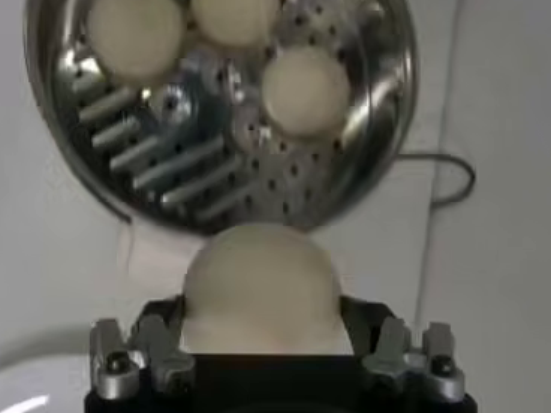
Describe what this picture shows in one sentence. A gripper holds a pale, rounded bun-like object in front of a shiny perforated metal pan containing three similar pale round objects, all over a white surface.
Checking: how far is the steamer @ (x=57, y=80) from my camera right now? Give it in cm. about 37.5 centimeters
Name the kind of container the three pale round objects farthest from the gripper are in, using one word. Steamer
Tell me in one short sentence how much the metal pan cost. I can't tell the pan's price from the photo.
